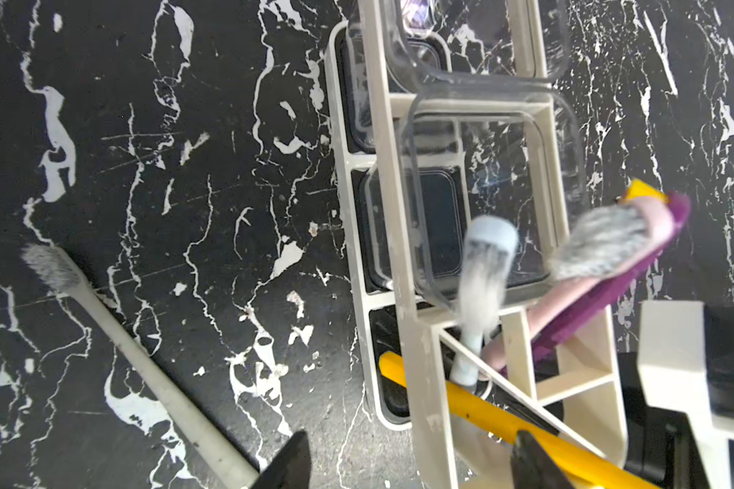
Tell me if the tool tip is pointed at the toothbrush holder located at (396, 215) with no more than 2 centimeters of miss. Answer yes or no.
no

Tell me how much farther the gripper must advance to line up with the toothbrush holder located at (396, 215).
59 millimeters

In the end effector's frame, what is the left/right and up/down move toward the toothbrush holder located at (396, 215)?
left 7 millimeters; up 40 millimeters

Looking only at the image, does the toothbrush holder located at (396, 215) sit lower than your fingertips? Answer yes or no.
no

